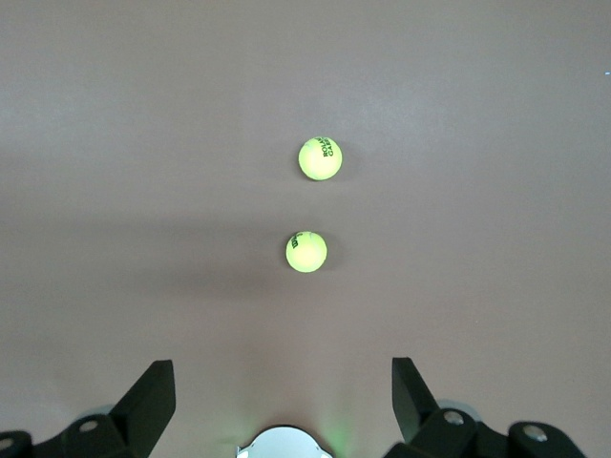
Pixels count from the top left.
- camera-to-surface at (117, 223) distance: 64 cm
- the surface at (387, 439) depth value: 72 cm
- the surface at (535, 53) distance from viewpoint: 58 cm
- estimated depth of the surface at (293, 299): 67 cm
